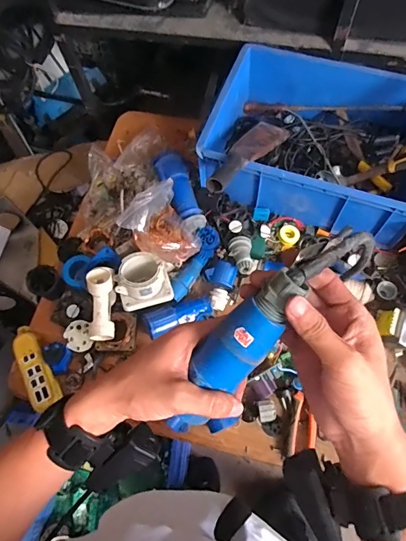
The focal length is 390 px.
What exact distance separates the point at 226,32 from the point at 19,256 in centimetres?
88.9

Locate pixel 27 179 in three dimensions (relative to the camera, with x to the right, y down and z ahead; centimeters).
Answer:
(-61.1, -31.8, 135.2)

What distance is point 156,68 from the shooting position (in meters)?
1.770

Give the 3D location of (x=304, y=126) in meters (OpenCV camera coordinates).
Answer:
(0.249, -0.356, 0.942)

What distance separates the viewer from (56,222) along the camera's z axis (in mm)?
1313

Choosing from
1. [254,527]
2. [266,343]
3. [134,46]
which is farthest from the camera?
[134,46]

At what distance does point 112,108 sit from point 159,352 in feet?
4.395

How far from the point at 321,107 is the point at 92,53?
117.2 centimetres

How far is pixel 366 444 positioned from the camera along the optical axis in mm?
266

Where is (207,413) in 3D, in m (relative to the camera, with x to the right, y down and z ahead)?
(0.004, 0.108, 0.293)

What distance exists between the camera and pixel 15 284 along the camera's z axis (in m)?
1.197

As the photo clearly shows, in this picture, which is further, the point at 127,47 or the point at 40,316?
the point at 127,47

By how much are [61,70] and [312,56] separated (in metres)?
1.011

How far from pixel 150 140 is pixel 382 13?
621 millimetres

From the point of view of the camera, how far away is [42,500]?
0.335 metres

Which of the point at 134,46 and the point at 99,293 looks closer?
the point at 99,293

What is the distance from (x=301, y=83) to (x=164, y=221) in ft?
1.792

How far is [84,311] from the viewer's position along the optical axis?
0.852 metres

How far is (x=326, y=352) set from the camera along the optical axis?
0.263 m

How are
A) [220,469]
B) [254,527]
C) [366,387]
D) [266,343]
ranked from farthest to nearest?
1. [220,469]
2. [254,527]
3. [266,343]
4. [366,387]

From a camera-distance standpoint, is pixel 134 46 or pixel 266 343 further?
pixel 134 46

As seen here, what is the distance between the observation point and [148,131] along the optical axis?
105.4 centimetres

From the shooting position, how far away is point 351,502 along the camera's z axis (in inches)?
11.21
